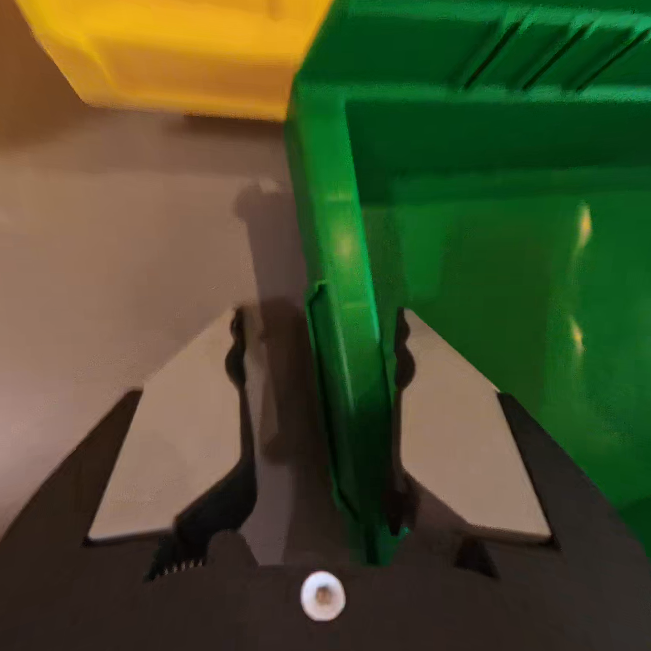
[request] What's the distance to the empty green bin at (545, 239) from the camera position in inches? A rough figure will do.
[reply] The range from the camera to the empty green bin at (545, 239) is 8 inches.
[request] What's the front-to-back distance from the table at (51, 287) to the spot at (597, 377), relative to the camera in inches? A rough figure will do.
[reply] Measured from the camera, the spot at (597, 377) sits behind the table at (51, 287) by 2 inches.
[request] how far away is the spot at (615, 156) from the camera in this shot
(Unit: inches) A rough figure will do.
[reply] From the viewpoint of this photo, the spot at (615, 156) is 8 inches away.
[request] Tell me the distance between the camera and the spot at (372, 214). (Unit: inches) A rough figure will do.
[reply] The depth of the spot at (372, 214) is 7 inches.
